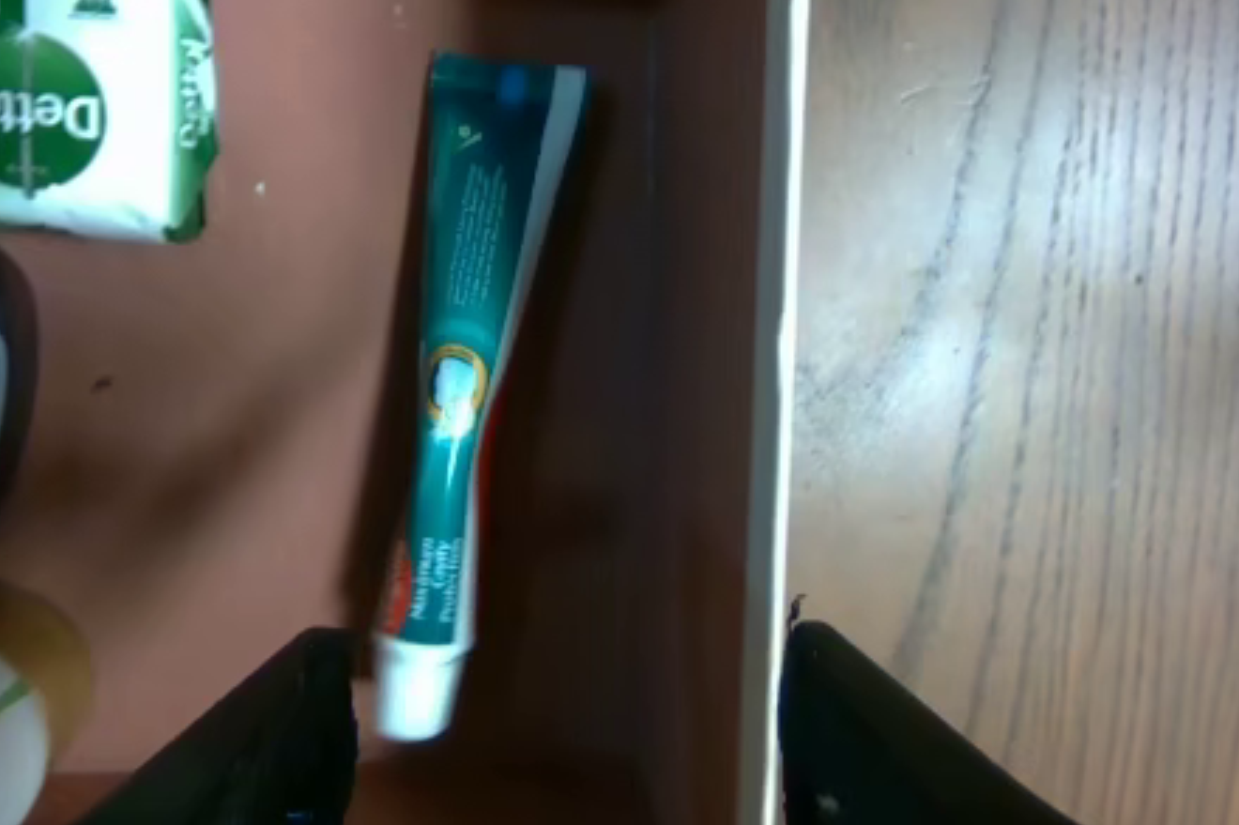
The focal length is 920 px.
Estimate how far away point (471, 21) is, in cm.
19.7
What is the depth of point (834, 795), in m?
0.063
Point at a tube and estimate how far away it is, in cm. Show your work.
Location: (505, 108)
Edges: (449, 718), (509, 65)
Apparent span = √((509 − 449)² + (718 − 65)²) = 656 px
Physical span ≈ 14.1 cm
Distance from the camera = focal length × physical span / apparent span = 920 × 14.1 / 656 = 19.8 cm
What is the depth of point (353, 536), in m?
0.212
